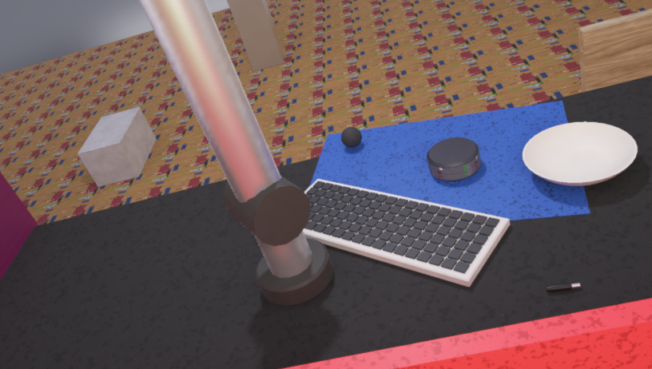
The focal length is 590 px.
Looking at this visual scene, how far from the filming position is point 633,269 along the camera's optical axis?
71.9cm

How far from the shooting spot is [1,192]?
3.820 feet

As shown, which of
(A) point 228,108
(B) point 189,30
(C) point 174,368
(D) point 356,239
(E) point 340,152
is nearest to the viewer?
(B) point 189,30

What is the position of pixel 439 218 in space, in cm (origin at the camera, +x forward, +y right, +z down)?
(86.9, 16.7, 5.0)

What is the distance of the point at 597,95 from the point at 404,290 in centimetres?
54.0

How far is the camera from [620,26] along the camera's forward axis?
94.86 inches

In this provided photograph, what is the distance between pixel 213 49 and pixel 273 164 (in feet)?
0.57

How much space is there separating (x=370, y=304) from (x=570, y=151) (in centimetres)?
41.4

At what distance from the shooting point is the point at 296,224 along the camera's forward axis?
2.556 ft

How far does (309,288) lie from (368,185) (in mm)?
262

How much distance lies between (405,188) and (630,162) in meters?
0.34

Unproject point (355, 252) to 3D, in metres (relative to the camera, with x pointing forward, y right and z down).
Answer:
(0.882, 0.044, 0.102)

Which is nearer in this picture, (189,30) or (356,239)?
(189,30)

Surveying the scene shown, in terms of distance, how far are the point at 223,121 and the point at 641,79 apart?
30.55 inches

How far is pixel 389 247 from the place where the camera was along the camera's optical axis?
0.85m

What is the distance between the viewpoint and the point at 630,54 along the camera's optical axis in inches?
97.56

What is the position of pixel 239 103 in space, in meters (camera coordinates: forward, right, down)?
(0.690, -0.101, -0.095)

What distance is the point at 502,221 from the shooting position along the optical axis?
83.0 cm

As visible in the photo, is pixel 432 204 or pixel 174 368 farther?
pixel 432 204

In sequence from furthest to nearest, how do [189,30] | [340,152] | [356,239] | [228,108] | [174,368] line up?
[340,152] → [356,239] → [174,368] → [228,108] → [189,30]

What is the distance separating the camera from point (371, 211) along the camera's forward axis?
92.8 cm

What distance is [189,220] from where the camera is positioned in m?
1.09
